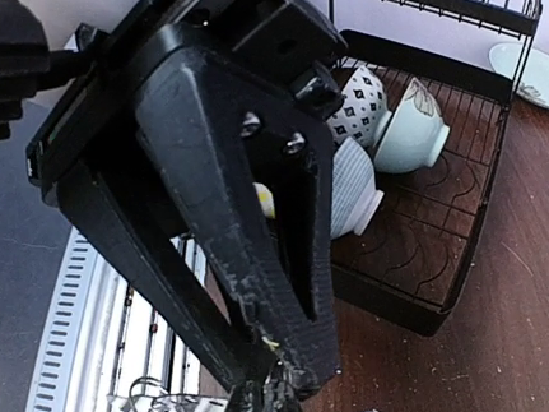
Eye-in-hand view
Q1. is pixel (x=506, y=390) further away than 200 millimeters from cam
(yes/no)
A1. Yes

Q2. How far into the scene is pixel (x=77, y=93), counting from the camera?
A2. That's 11.0 centimeters.

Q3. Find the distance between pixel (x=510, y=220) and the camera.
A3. Pixel (x=510, y=220) sits about 47.4 centimeters away.

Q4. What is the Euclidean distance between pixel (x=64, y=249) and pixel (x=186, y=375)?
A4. Approximately 19.8 centimeters.

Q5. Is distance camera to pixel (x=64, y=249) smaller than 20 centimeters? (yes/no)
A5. No

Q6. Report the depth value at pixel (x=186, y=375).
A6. Pixel (x=186, y=375) sits about 36.5 centimeters away.

